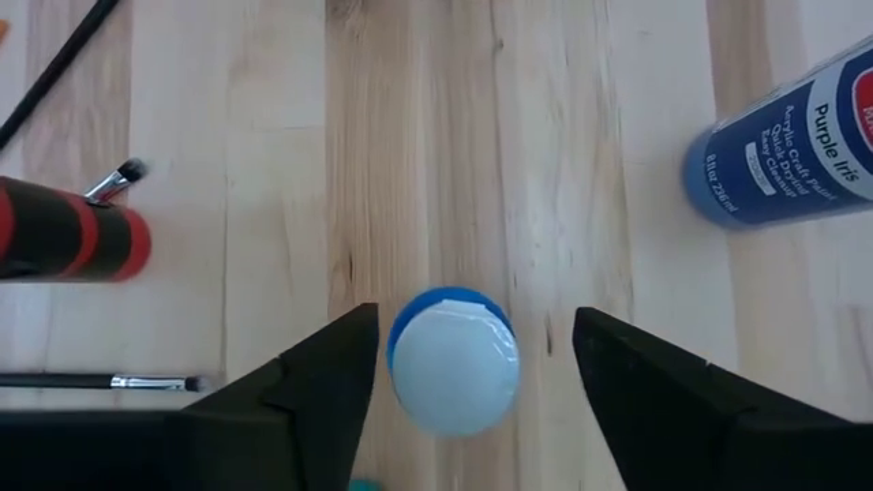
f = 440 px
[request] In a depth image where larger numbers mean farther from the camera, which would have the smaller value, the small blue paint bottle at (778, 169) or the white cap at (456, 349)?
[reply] the white cap
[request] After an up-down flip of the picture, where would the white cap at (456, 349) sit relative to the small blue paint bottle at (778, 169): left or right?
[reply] left
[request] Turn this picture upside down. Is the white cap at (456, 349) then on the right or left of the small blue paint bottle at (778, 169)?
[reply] right
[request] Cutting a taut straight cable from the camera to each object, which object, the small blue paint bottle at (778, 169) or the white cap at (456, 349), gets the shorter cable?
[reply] the white cap
